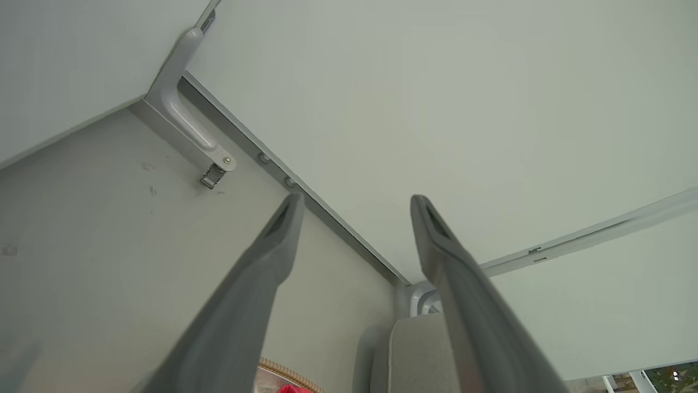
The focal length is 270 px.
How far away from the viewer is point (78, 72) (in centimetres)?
29.0

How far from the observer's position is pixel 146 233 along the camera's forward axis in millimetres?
465

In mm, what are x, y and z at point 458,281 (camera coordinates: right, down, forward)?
(29, 25, 71)

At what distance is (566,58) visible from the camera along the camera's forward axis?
46.5 centimetres

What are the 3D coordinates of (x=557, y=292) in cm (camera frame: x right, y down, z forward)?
(68.5, 34.2, 85.8)

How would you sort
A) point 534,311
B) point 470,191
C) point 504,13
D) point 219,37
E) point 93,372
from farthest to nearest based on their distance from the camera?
point 534,311, point 470,191, point 219,37, point 504,13, point 93,372

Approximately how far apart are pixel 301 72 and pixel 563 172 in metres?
0.63

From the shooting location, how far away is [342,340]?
69.2cm

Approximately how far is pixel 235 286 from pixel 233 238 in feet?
1.89

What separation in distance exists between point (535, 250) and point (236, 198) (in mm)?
850

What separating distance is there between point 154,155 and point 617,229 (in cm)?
113.0

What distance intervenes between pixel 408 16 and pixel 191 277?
618 millimetres

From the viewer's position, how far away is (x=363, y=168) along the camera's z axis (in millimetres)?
681

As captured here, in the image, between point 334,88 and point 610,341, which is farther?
point 610,341

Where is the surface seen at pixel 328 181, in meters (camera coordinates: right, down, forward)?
(-0.056, -0.019, 0.722)

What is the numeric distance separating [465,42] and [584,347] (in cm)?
130.9

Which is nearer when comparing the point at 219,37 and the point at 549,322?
the point at 219,37

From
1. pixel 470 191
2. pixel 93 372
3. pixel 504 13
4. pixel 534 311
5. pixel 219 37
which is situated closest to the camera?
pixel 93 372

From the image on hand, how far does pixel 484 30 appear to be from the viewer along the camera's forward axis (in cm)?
46.2

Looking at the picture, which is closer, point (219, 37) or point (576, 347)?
point (219, 37)

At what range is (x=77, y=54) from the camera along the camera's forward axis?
26.6cm

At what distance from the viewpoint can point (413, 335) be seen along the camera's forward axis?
63.0 centimetres

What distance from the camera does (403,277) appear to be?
3.061 ft
